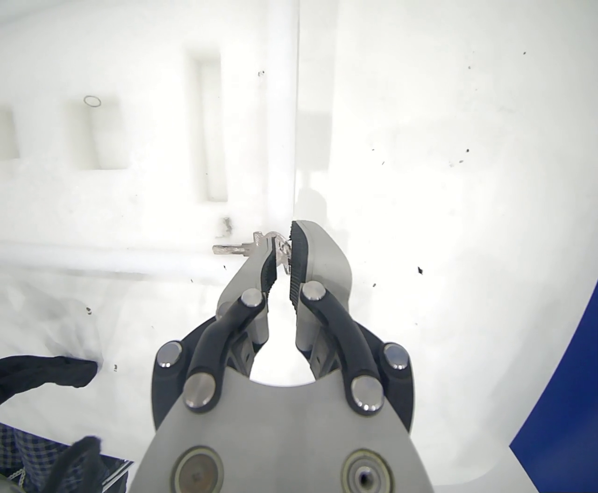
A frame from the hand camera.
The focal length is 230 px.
1. Does point (168, 137) fall at a range of less than 80 mm from the camera? Return a boolean.
False
2. Pick the farther one: the small silver metal key seen at (229, 249) or point (339, 375).
The farther one is the small silver metal key seen at (229, 249).
3. Estimate the distance from the camera to point (165, 264). I need it in millimetres. Roughly is fine.
Depth: 178 mm.
4. Going by depth from the camera, is point (135, 310) the nearer one relative to point (255, 108)? Return a boolean.
False
5. For the log: distance between point (168, 137) and the small silver metal key seen at (229, 249)? I need it in millimetres. Roughly is fine.
Looks like 90 mm.
6. depth from camera for point (381, 115)
I need it in millimetres. Roughly is fine.
Around 164 mm.
